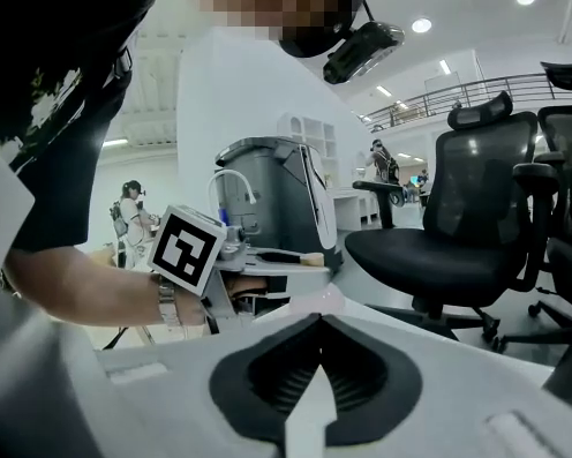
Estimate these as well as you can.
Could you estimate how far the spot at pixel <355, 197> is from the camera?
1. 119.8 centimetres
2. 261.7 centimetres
2. 261.7 centimetres
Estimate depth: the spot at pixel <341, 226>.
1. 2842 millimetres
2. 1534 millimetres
1. 2842 millimetres
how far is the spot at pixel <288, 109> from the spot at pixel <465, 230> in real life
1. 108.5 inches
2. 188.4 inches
1. 108.5 inches
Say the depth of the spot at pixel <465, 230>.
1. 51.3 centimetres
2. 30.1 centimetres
1. 51.3 centimetres
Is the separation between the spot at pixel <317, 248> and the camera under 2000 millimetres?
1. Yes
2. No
1. Yes
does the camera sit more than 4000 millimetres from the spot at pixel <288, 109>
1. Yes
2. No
2. No
